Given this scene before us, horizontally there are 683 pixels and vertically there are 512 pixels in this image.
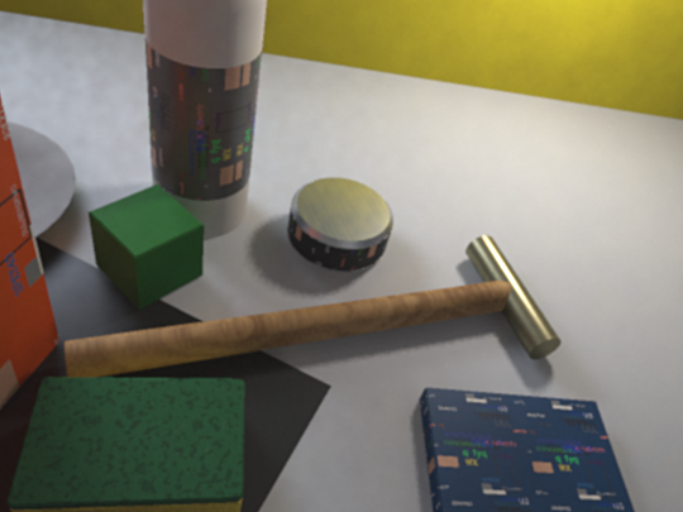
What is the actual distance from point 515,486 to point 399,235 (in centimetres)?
23.6

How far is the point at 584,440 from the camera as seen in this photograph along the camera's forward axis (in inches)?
15.74

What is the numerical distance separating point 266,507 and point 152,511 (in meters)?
0.065

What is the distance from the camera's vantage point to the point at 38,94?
0.580 metres

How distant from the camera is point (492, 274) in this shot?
0.488m

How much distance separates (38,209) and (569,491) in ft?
1.382

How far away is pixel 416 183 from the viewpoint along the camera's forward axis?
591mm

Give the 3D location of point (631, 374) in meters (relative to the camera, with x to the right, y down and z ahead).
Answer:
(0.228, 0.093, 0.468)

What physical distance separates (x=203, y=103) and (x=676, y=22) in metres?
0.598

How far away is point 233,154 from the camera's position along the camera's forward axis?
0.441m

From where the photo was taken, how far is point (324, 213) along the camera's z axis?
48.2 centimetres

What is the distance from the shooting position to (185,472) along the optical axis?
0.319m

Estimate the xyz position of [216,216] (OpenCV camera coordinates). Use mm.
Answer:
(-97, -31, 475)

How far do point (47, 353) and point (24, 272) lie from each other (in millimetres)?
77

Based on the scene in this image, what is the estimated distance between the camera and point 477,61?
28.77 inches

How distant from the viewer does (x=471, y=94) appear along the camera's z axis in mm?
741

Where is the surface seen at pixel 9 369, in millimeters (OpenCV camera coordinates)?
(-191, 66, 354)

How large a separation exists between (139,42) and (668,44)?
622 millimetres
